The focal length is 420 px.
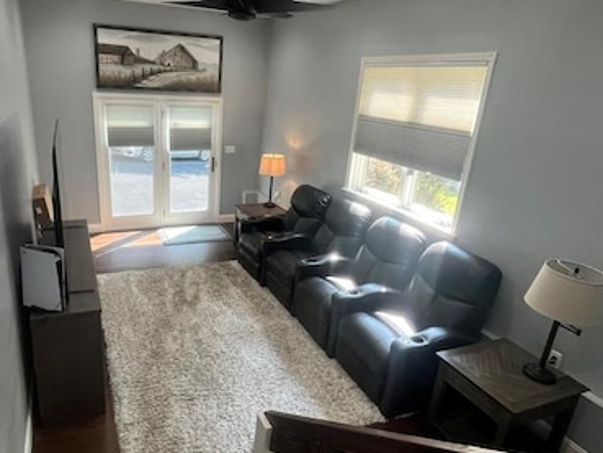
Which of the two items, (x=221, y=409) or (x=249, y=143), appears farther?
(x=249, y=143)

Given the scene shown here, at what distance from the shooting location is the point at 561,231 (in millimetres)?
2725

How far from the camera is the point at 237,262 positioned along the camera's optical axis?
4918mm

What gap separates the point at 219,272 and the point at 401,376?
8.03ft

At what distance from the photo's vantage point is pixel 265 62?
18.8 feet

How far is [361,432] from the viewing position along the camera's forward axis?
3.38 ft

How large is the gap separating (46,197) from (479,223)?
334cm

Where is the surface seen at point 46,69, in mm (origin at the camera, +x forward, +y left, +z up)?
(4478, 2985, 1832)

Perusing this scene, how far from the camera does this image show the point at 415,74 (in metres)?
3.61

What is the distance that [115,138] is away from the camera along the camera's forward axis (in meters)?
5.13

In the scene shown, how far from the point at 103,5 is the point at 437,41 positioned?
3.71m

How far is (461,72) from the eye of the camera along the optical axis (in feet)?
10.7

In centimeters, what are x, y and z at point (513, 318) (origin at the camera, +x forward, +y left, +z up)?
(303, -139, -62)

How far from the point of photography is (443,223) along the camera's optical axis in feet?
11.8

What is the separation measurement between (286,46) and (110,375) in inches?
170

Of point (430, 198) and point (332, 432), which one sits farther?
point (430, 198)

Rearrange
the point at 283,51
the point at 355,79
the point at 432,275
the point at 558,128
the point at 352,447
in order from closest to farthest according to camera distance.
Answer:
the point at 352,447
the point at 558,128
the point at 432,275
the point at 355,79
the point at 283,51

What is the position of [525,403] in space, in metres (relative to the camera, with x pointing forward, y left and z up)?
(2.39, -1.15, -0.93)

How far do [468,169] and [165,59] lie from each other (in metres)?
3.86

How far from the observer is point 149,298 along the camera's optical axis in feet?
12.9

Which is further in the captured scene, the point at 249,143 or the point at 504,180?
the point at 249,143

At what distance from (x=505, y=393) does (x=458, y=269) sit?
36.6 inches

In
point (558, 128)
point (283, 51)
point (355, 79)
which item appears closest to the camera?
point (558, 128)
